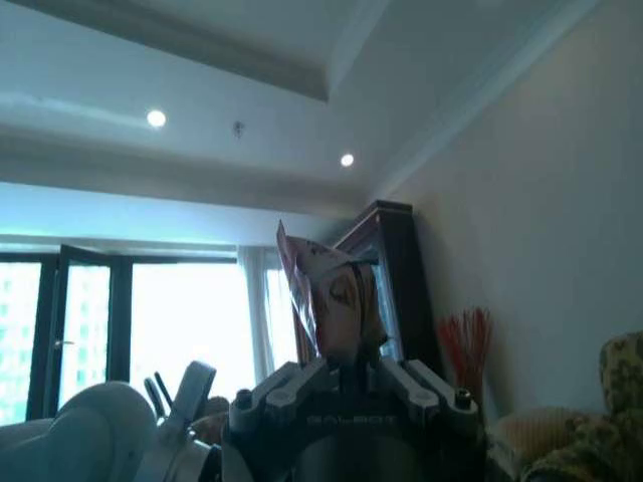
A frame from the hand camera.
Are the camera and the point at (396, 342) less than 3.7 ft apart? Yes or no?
No
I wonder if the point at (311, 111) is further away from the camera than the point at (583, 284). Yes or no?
Yes
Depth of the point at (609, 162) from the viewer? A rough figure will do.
The image puts the point at (609, 162) at a depth of 6 ft.
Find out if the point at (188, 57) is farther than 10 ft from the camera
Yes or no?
No
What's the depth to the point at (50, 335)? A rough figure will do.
From where the picture was taken, the point at (50, 335) is about 10 ft away.
